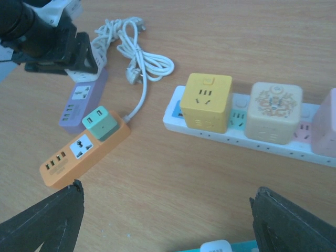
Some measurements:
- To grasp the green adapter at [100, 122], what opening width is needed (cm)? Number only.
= 4.1
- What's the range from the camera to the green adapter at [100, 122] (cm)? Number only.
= 31.0
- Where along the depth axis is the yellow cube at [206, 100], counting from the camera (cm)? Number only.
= 26.3
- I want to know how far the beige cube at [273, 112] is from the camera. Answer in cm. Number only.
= 23.3
